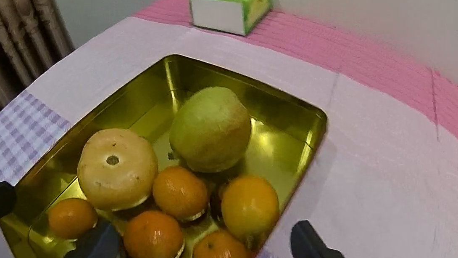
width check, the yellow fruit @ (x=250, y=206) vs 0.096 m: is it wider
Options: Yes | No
No
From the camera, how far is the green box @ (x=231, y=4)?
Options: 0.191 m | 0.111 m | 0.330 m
0.330 m
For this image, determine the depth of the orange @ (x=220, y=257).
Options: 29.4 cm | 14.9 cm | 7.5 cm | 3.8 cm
14.9 cm
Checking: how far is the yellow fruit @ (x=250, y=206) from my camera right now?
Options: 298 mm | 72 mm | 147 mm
147 mm
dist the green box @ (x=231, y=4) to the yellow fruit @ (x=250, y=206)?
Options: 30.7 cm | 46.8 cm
30.7 cm
